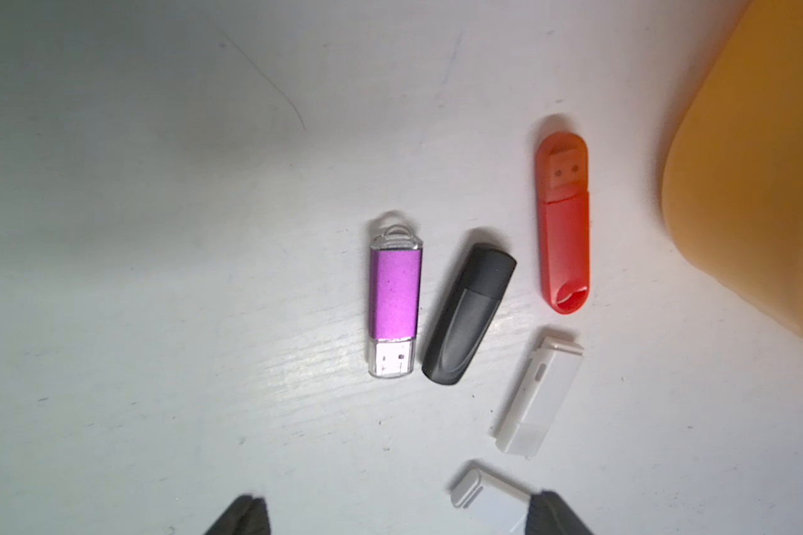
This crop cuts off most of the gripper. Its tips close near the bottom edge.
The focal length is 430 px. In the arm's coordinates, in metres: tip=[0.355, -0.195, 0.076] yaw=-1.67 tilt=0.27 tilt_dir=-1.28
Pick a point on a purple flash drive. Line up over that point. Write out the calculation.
Purple flash drive: at (394, 292)
Where the gripper would land: (357, 352)
Gap right in the image ≈ 0.013 m
Gap up in the image ≈ 0.024 m
Image right, in the arm's axes = (cos(yaw), sin(yaw)) = (cos(-1.67), sin(-1.67)) = (-0.099, -0.995)
Image up, in the arm's axes = (-sin(yaw), cos(yaw)) = (0.995, -0.099)
Move = gap right · image right + gap up · image up = 0.013 · (-0.099, -0.995) + 0.024 · (0.995, -0.099) = (0.023, -0.015) m
New position = tip + move = (0.355, -0.195) + (0.023, -0.015) = (0.378, -0.210) m
Length of the move = √(0.023² + (-0.015)²) = 0.027 m
Already lined up (within 0.02 m)? 0.027 ≥ 0.02, so no
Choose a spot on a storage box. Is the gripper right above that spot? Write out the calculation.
Storage box: at (754, 162)
Where the gripper would land: (357, 352)
Gap right in the image ≈ 0.112 m
Gap up in the image ≈ 0.065 m
Image right, in the arm's axes = (cos(yaw), sin(yaw)) = (cos(-1.67), sin(-1.67)) = (-0.099, -0.995)
Image up, in the arm's axes = (-sin(yaw), cos(yaw)) = (0.995, -0.099)
Move = gap right · image right + gap up · image up = 0.112 · (-0.099, -0.995) + 0.065 · (0.995, -0.099) = (0.054, -0.118) m
New position = tip + move = (0.355, -0.195) + (0.054, -0.118) = (0.409, -0.313) m
Length of the move = √(0.054² + (-0.118)²) = 0.130 m
Lined up (within 0.02 m)? 0.130 ≥ 0.02, so no
